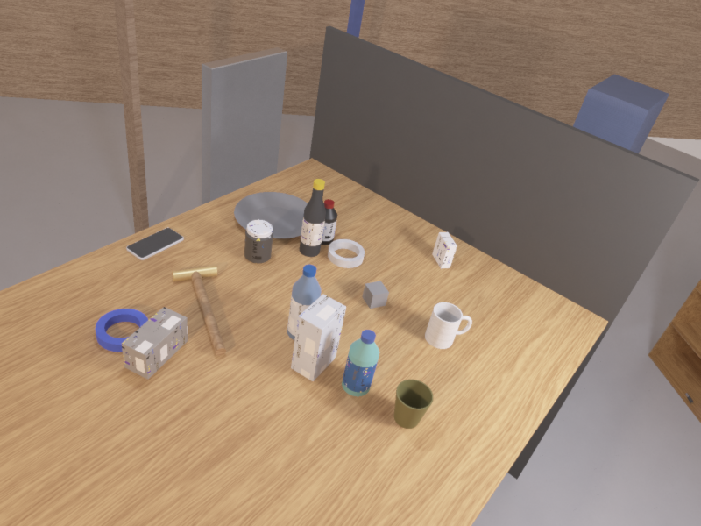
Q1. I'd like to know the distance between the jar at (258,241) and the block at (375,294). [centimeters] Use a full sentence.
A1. Going straight from the jar at (258,241) to the block at (375,294) covers 34 cm.

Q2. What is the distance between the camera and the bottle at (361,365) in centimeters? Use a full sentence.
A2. Looking through the camera, the bottle at (361,365) is about 122 cm away.

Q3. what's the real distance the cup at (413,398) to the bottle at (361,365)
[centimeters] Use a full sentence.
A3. The distance from the cup at (413,398) to the bottle at (361,365) is 14 cm.

